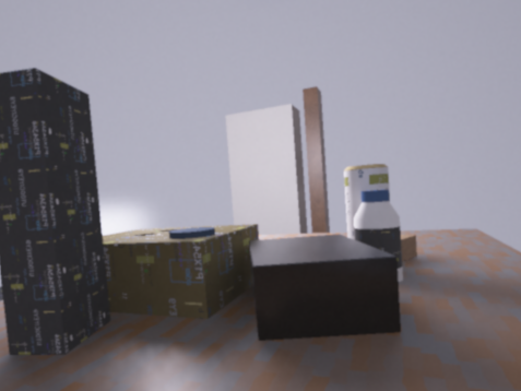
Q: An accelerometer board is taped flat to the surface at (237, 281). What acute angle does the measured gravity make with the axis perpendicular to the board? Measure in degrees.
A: 90 deg
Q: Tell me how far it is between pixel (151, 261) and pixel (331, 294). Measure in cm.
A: 17.0 cm
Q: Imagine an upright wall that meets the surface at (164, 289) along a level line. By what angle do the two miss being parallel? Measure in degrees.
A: 0 deg
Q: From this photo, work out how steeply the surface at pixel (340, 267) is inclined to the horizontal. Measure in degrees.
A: 89 deg
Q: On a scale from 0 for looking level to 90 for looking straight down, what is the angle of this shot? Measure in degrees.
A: 0 deg
